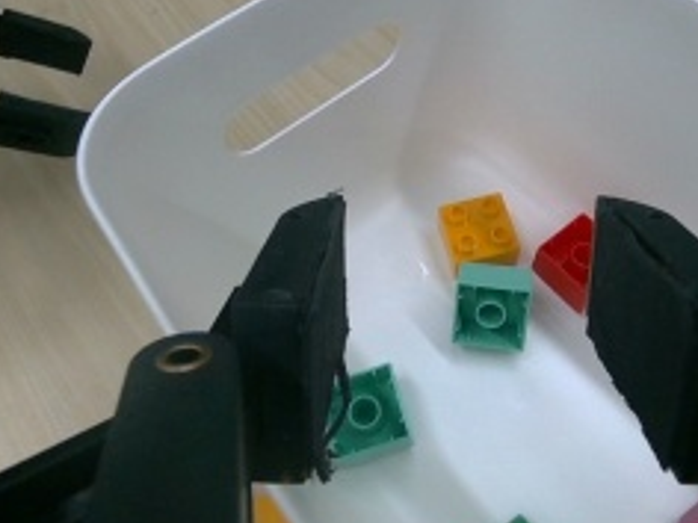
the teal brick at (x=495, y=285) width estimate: 3.0cm.
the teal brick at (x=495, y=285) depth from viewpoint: 27.0cm.
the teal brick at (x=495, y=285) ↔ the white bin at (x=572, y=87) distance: 8.9cm.
